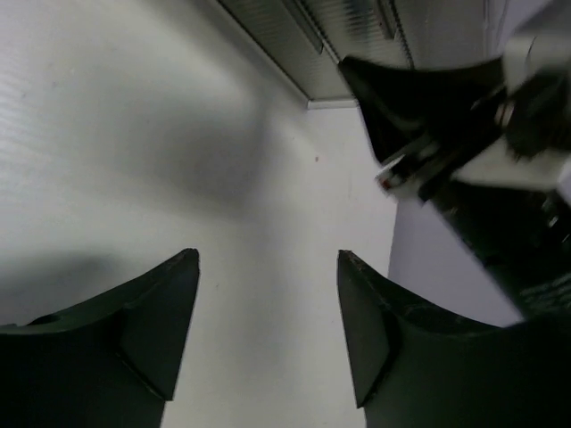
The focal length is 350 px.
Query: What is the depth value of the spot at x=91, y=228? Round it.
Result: 18 centimetres
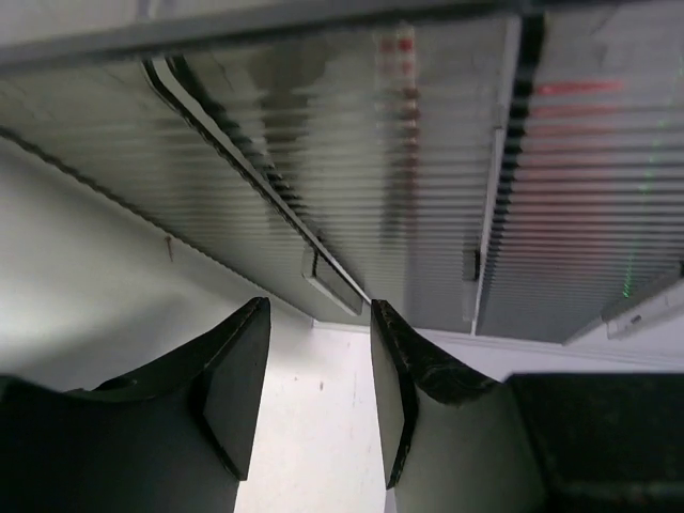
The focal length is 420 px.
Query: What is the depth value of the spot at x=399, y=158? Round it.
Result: 8 centimetres
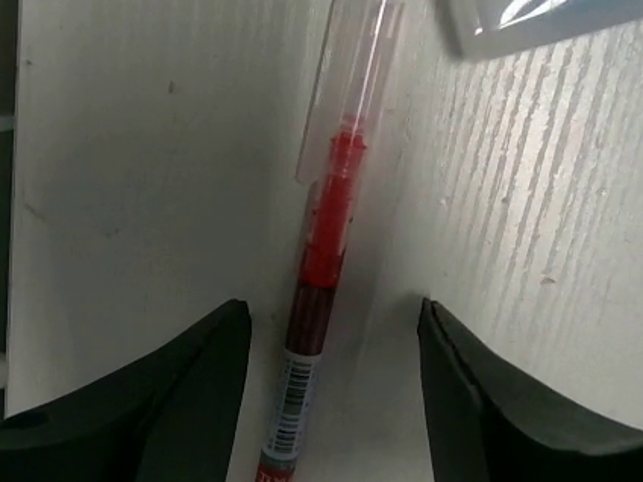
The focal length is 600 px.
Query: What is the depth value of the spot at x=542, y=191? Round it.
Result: 14 centimetres
